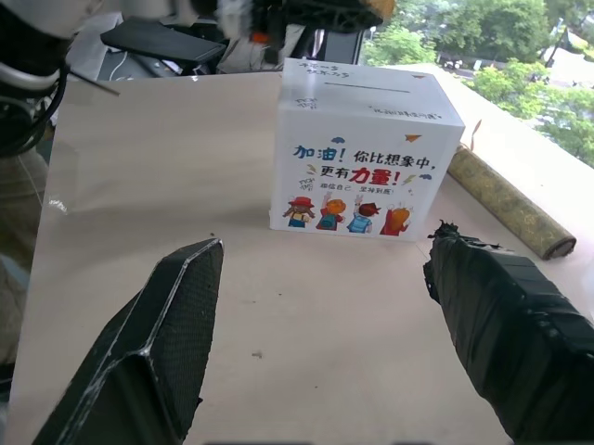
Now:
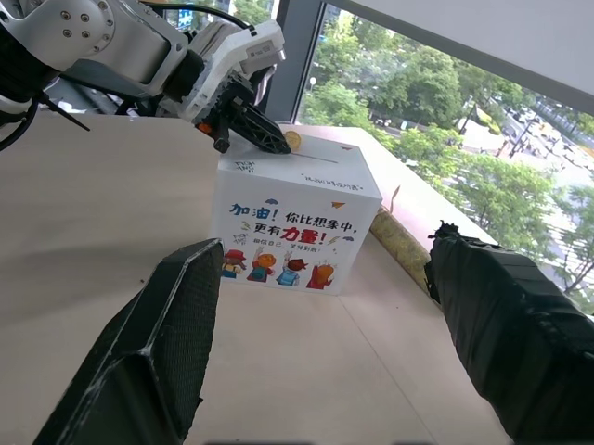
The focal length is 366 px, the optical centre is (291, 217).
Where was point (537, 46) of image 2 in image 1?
out of view
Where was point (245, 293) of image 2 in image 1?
[314, 243]
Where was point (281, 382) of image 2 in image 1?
[359, 330]
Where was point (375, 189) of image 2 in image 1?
[455, 116]
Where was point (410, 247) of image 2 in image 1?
[497, 186]
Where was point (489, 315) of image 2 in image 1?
on the gripper
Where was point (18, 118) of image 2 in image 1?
moved
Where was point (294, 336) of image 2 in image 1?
[370, 284]
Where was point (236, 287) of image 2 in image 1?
[305, 237]
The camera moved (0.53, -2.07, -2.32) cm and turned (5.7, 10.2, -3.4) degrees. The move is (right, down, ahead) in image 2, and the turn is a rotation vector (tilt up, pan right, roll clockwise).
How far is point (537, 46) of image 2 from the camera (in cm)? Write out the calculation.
Same point in image 1: out of view, so can't triangulate
Depth by eye ≈ 60.1 cm
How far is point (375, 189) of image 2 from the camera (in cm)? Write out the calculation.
Same point in image 1: (455, 116)
Lens distortion: small
Corrected for the turn = (455, 116) rotated by (-5.7, -10.2, 3.4) degrees = (383, 166)
Parallax in y = 166 − 189 = -23 px
Pixels from centre = 166 − 217 = -51 px
Depth = (focal length × move down − pixels from centre × move ahead) / parallax = (366 × (-2.07) − (-51) × (-2.32)) / (-23) = (-757.62 − 118.32) / (-23) = -875.94 / (-23) = 38.1 cm
